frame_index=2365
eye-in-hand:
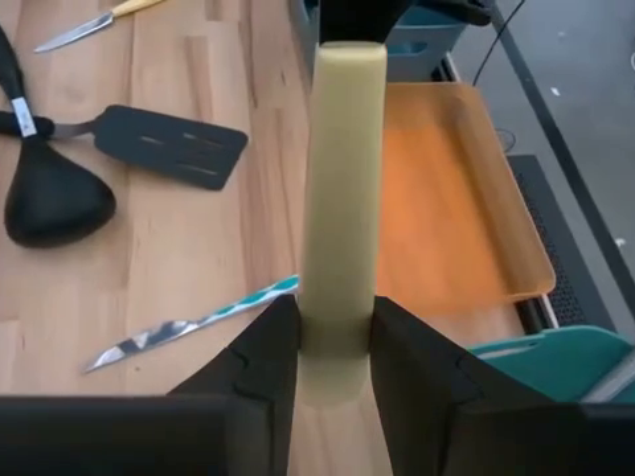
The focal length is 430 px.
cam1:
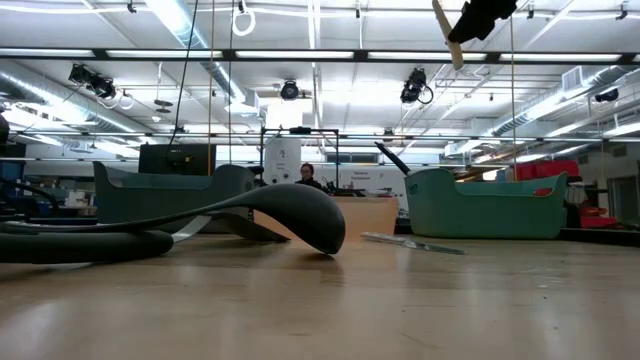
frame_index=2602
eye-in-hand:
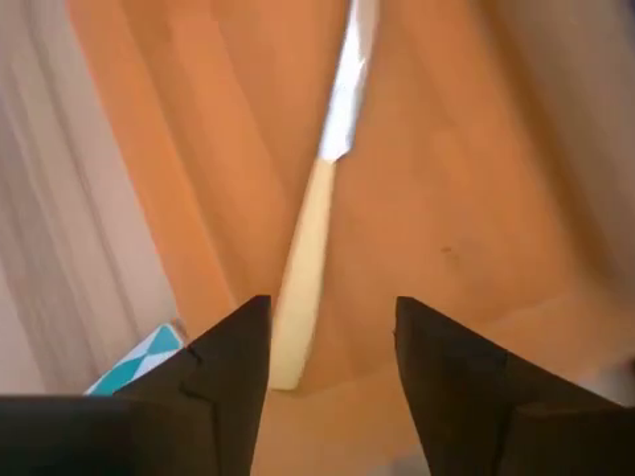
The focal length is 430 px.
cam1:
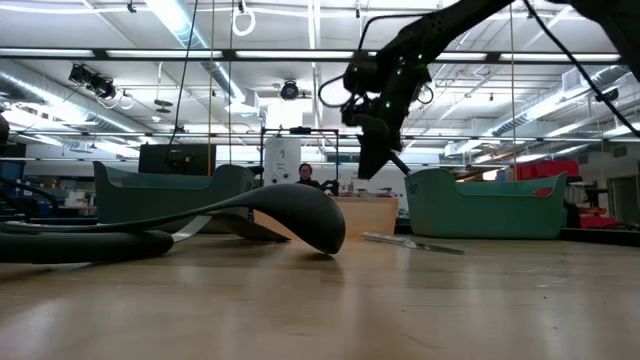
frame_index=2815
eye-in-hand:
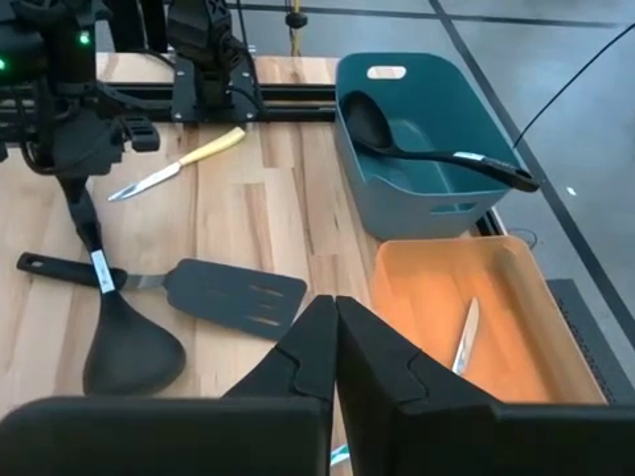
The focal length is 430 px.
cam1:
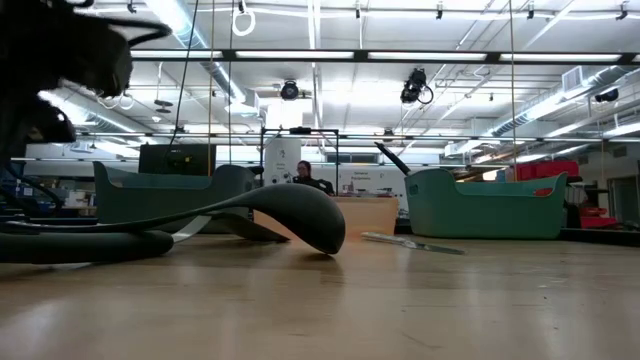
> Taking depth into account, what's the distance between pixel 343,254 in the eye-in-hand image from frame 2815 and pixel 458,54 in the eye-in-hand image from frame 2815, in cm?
240.6
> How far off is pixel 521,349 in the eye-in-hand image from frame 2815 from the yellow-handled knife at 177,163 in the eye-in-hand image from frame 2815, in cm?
50.3
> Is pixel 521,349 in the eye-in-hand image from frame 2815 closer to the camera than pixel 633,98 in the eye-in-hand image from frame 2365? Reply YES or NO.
YES.
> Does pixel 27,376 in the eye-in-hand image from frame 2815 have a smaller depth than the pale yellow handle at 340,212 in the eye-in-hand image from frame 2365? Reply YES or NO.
NO.
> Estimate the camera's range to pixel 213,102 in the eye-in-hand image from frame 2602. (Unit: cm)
21.3
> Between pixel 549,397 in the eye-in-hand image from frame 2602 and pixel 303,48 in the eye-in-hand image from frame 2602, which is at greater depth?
pixel 303,48 in the eye-in-hand image from frame 2602
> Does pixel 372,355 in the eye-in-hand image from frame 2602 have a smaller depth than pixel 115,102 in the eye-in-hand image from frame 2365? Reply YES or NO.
YES.
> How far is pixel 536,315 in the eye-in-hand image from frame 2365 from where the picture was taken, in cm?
43.7
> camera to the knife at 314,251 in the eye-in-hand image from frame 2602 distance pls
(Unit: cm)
20.3
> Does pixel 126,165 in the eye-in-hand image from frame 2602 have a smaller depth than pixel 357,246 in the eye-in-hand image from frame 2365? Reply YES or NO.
NO.
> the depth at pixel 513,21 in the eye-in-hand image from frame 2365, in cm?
208.0
